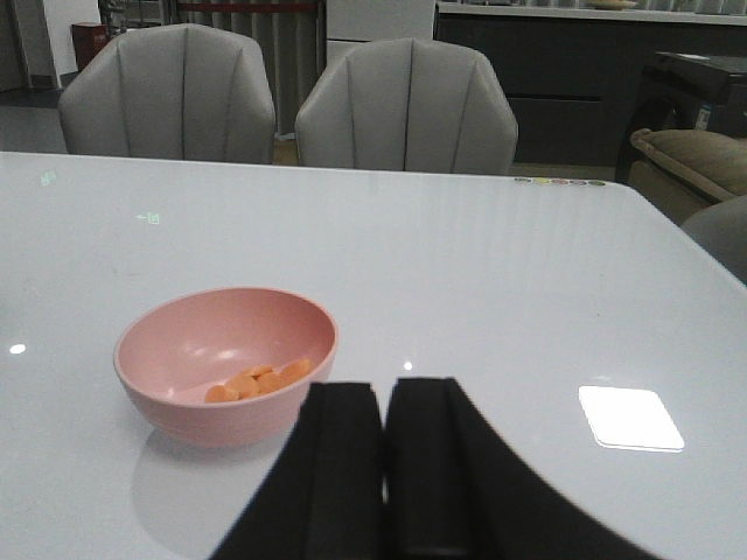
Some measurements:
**Question:** Where is the bowl seen at (199, 338) left-right relative to the gripper fingers, and how far? (Unit: cm) No need to be exact. Just the number. Use signs: + is right.
**Answer:** -12

**Question:** How far ahead of the fingertips, along the gripper's axis, is the bowl seen at (199, 338)? (Unit: cm) No need to be exact. Just the number.
**Answer:** 24

